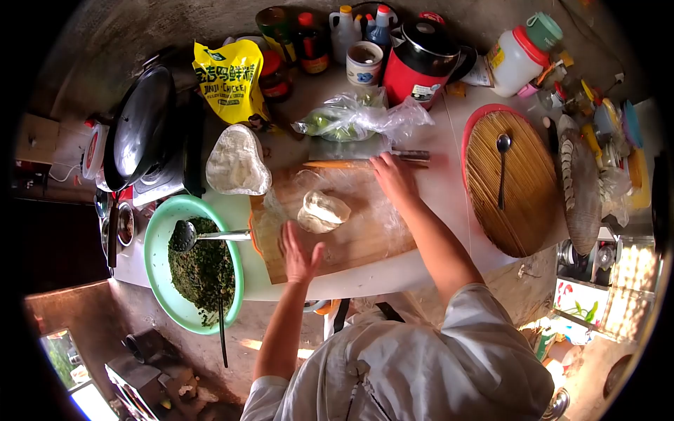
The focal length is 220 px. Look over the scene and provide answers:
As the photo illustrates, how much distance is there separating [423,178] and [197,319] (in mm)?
747

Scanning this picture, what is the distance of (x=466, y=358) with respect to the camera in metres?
0.163

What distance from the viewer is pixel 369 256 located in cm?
51.0

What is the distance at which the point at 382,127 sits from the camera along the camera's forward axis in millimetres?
437

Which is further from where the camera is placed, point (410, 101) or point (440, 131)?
point (440, 131)

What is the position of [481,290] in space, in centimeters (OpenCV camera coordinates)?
(19.6, 11.8, 23.6)

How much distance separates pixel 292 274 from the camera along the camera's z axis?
0.458 m

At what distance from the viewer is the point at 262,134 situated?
541 millimetres

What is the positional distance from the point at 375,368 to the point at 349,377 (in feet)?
0.117

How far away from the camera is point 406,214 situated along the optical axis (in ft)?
1.342

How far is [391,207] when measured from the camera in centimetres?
51.9

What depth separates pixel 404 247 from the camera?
51.1 cm

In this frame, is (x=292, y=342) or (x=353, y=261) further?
(x=353, y=261)

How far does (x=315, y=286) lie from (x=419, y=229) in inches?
13.05

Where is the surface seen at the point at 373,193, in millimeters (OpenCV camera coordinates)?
(79, -28, 522)

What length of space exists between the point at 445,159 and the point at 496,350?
505mm

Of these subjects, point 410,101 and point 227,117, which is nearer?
point 410,101

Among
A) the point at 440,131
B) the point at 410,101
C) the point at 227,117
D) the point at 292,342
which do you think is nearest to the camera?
the point at 292,342

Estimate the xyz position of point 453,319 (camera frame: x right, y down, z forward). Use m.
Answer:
(0.142, 0.145, 0.219)

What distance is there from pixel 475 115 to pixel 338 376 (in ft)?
1.936

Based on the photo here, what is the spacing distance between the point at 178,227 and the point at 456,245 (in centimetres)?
70.4

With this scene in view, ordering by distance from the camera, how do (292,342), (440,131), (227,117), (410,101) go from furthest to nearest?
1. (440,131)
2. (227,117)
3. (410,101)
4. (292,342)

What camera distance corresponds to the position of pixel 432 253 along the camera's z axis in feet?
1.102
